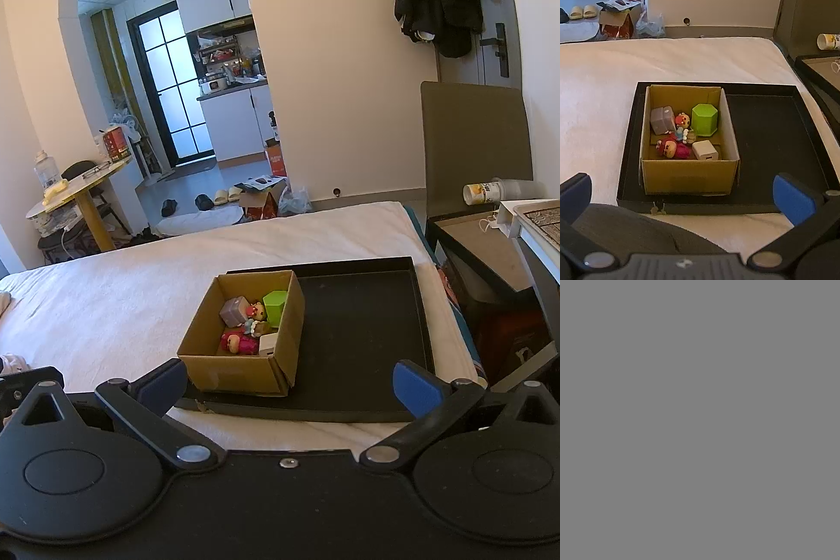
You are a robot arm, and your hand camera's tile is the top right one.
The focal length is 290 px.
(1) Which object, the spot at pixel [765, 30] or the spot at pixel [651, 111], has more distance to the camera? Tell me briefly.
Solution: the spot at pixel [765, 30]
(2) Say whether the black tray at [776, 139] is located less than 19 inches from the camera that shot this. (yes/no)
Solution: no
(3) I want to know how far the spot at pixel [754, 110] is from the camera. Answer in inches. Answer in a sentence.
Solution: It's about 27.5 inches away.
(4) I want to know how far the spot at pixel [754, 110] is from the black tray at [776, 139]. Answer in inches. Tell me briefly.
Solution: Straight line: 4.0 inches.
